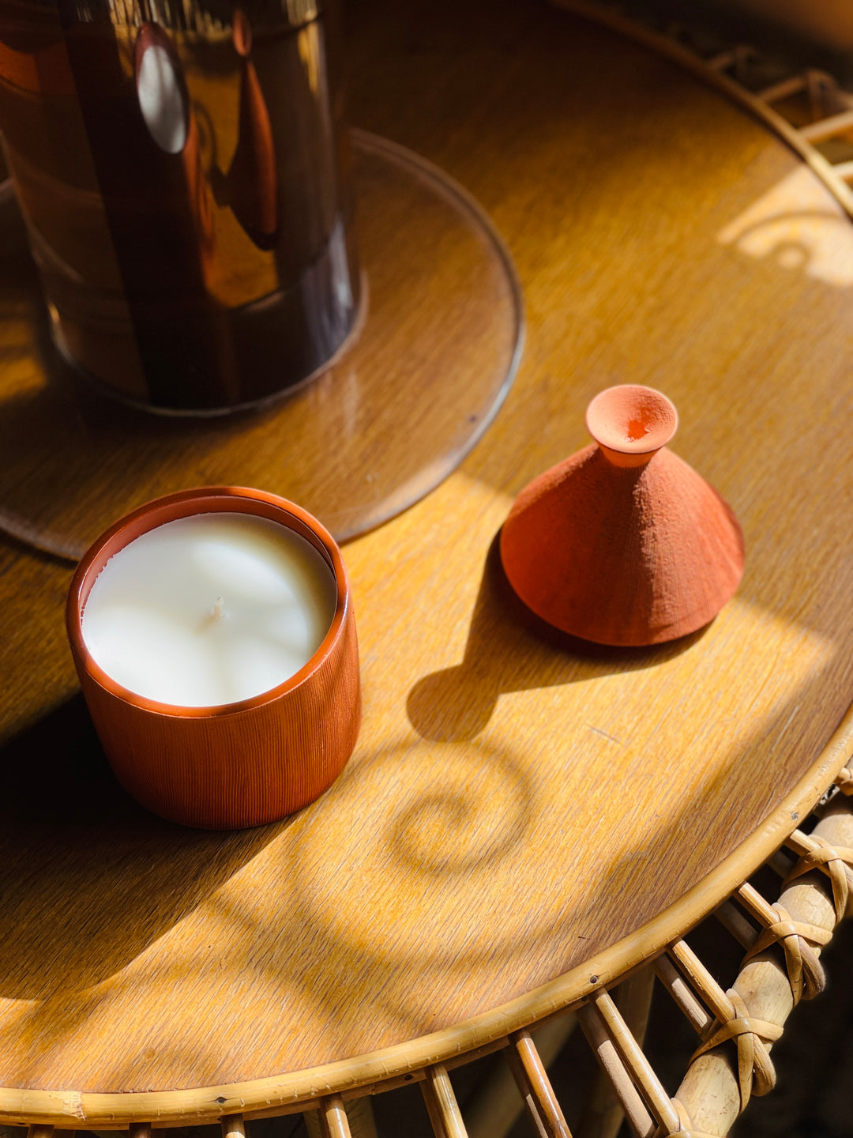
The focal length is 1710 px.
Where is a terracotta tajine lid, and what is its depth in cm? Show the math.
Location: (623, 533)
Edges: (623, 644), (625, 385)
Size in the image = sqrt((625 - 623)^2 + (644 - 385)^2) = 259 px
Actual size: about 8.2 cm
Depth = focal length * actual size / size in the image = 1710 * 8.2 / 259 = 54.1 cm
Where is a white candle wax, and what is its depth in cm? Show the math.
Location: (209, 610)
Edges: (84, 635), (335, 583)
Size in the image = sqrt((335 - 84)^2 + (635 - 583)^2) = 256 px
Actual size: about 7.3 cm
Depth = focal length * actual size / size in the image = 1710 * 7.3 / 256 = 48.8 cm
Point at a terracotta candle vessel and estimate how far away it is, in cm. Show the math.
Location: (217, 654)
Edges: (186, 491), (251, 825)
Size in the image = sqrt((251 - 186)^2 + (825 - 491)^2) = 340 px
Actual size: about 9.7 cm
Depth = focal length * actual size / size in the image = 1710 * 9.7 / 340 = 48.8 cm
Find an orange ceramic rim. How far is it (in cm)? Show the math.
Location: (174, 514)
Edges: (67, 618), (336, 548)
Size in the image = sqrt((336 - 67)^2 + (618 - 548)^2) = 278 px
Actual size: about 8.0 cm
Depth = focal length * actual size / size in the image = 1710 * 8.0 / 278 = 49.2 cm
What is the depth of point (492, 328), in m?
0.656
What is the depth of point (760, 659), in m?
0.559
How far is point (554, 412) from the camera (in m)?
0.626
